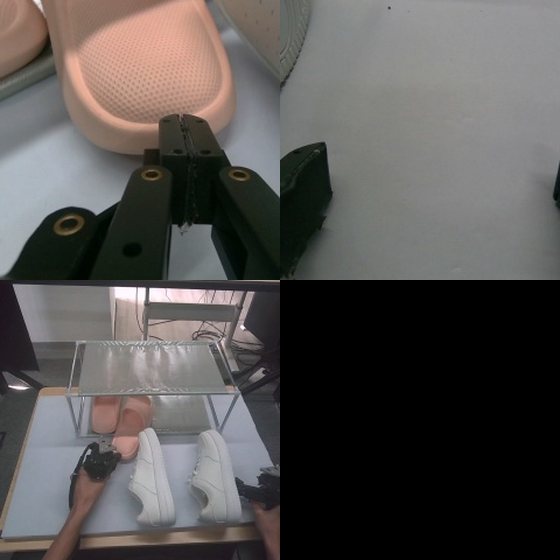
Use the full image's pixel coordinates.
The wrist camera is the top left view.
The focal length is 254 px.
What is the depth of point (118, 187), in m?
0.12
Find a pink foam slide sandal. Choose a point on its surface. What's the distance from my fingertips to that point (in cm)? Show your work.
Where the fingertips would meet: pixel (187, 154), depth: about 11.2 cm
Pink foam slide sandal: pixel (142, 70), depth: about 12.3 cm
Ahead = object depth - fingertip depth = 12.3 - 11.2 = 1.1 cm
Right of the fingertips: about -2.1 cm
Down from the fingertips: about -4.0 cm
Total distance = sqrt(ahead^2 + right^2 + down^2) = sqrt(1.1^2 + (-2.1)^2 + (-4.0)^2) = 4.6 cm
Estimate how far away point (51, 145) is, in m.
0.14
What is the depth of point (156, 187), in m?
0.07
